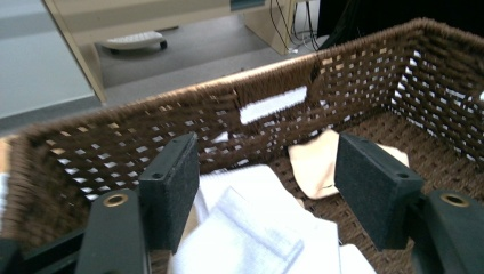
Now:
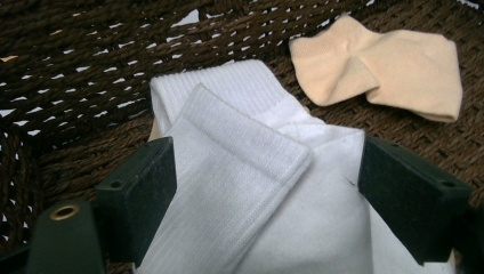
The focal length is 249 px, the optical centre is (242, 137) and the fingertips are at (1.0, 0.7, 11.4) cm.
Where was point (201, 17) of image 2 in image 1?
[229, 136]
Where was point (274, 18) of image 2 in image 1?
[278, 134]
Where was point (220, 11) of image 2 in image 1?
[242, 133]
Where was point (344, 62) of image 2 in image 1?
[328, 164]
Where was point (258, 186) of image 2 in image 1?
[268, 260]
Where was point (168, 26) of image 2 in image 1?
[208, 143]
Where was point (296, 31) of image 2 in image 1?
[293, 139]
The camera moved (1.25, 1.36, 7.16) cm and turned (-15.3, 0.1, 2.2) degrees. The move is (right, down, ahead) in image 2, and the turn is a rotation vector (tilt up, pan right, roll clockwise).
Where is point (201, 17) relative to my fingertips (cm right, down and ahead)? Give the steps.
In image 1: (229, 136)
Lens distortion: small
With the camera's turn undone = (229, 136) rotated by (15.3, -0.1, -2.2) degrees = (227, 68)
Shift in y = 68 - 17 = 51 px
Pixels from centre = 68 - 137 = -69 px
Depth = (focal length · move down - pixels from centre · move ahead) / shift = (249 · 1.36 - (-69) · 7.16) / 51 = (338.64 - (-494.04)) / 51 = 832.68 / 51 = 16.3 cm
Right of the camera = (x - centre x) · depth / focal length = (201 - 242) · 16.3 / 249 = -2.7 cm
Down from the camera = (y - centre y) · depth / focal length = (17 - 137) · 16.3 / 249 = -7.9 cm
Offset = (right, down, depth) - fingertips = (-2.7, -7.9, 16.3) - (1.0, 0.7, 11.4) = (-3.7, -8.6, 4.9) cm
Is that point where the fingertips would close? no
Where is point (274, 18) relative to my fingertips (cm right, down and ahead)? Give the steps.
In image 1: (278, 134)
Lens distortion: small
With the camera's turn undone = (278, 134) rotated by (15.3, -0.1, -2.2) degrees = (278, 64)
Shift in y = 64 - 18 = 46 px
Pixels from centre = 64 - 137 = -73 px
Depth = (focal length · move down - pixels from centre · move ahead) / shift = (249 · 1.36 - (-73) · 7.16) / 46 = (338.64 - (-522.68)) / 46 = 861.32 / 46 = 18.7 cm
Right of the camera = (x - centre x) · depth / focal length = (274 - 242) · 18.7 / 249 = 2.4 cm
Down from the camera = (y - centre y) · depth / focal length = (18 - 137) · 18.7 / 249 = -8.9 cm
Offset = (right, down, depth) - fingertips = (2.4, -8.9, 18.7) - (1.0, 0.7, 11.4) = (1.4, -9.6, 7.3) cm
Is that point where the fingertips would close? no
